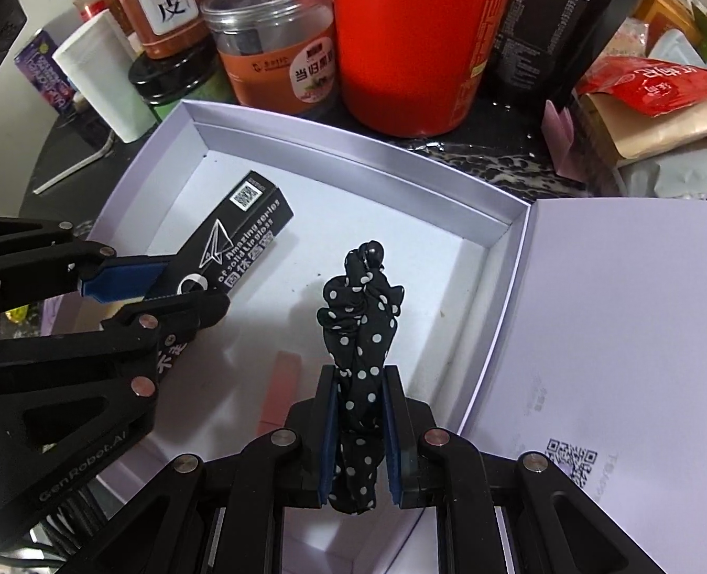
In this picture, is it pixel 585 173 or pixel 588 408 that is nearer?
pixel 588 408

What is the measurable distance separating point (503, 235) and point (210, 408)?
196 mm

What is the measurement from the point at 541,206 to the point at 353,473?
140 mm

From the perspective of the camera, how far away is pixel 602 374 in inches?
3.15

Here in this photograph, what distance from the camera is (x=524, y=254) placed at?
0.415 ft

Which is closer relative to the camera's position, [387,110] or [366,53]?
[366,53]

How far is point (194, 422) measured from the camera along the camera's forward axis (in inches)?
6.55

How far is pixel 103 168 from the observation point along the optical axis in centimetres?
22.6

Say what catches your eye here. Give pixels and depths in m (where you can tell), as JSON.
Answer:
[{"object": "hinged lid", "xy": [654, 325]}, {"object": "pink stick", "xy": [279, 382], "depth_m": 0.156}, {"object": "black polka-dot fabric scrunchie", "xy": [360, 309], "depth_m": 0.110}]

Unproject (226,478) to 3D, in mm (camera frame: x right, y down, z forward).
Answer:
(-31, 46, 63)

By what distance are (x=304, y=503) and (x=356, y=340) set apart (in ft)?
0.19

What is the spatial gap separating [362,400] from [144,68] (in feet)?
0.84

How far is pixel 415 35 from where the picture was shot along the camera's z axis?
0.13 m

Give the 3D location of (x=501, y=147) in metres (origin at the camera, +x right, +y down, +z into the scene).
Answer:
(0.113, -0.108, 0.213)

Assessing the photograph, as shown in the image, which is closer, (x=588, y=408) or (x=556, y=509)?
(x=556, y=509)

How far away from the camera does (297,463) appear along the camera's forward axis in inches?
2.72

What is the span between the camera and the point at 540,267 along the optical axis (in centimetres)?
11.8

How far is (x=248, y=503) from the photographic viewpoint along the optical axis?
5.2cm
